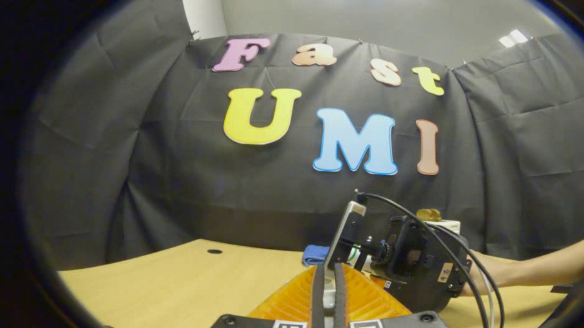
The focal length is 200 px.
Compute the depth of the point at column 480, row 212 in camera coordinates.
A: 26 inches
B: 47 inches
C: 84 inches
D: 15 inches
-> A
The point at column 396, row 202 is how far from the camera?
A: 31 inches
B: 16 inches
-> A
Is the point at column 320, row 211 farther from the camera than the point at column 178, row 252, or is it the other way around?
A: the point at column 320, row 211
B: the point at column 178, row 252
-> A
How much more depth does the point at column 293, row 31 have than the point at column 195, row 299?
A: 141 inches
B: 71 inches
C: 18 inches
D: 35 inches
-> D
